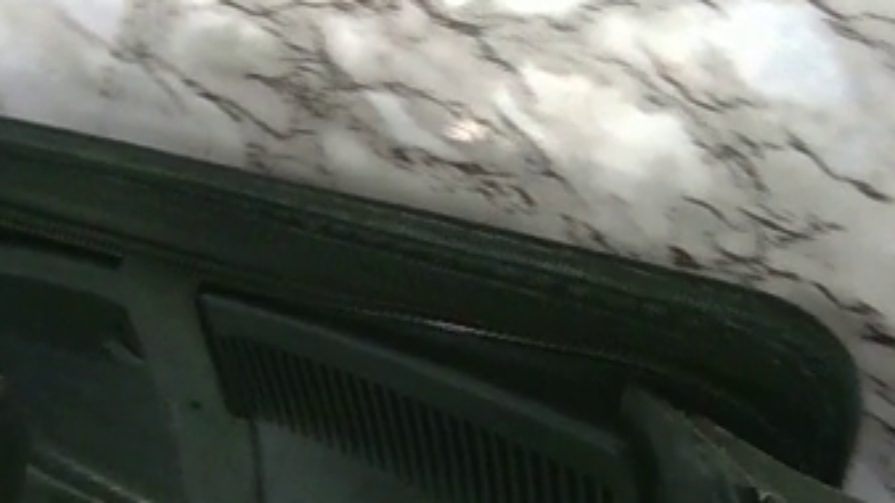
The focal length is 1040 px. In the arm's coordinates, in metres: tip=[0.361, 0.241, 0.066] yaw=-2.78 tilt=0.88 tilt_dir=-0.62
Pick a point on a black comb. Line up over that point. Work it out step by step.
Black comb: at (422, 432)
Where the gripper would land: (399, 380)
Offset right in the picture ≈ 0.000 m
Offset up in the picture ≈ -0.011 m
Picture right, in the arm's axes = (cos(yaw), sin(yaw)) = (cos(-2.78), sin(-2.78)) = (-0.935, -0.354)
Picture up, in the arm's axes = (-sin(yaw), cos(yaw)) = (0.354, -0.935)
Move = offset right * picture right + offset up * picture up = 0.000 * (-0.935, -0.354) + (-0.011) * (0.354, -0.935) = (-0.004, 0.010) m
New position = tip + move = (0.361, 0.241) + (-0.004, 0.010) = (0.357, 0.251) m
Distance to move = sqrt((-0.004)^2 + 0.010^2) = 0.011 m
Lined up before the move (within 0.02 m)? 0.011 < 0.02, so yes
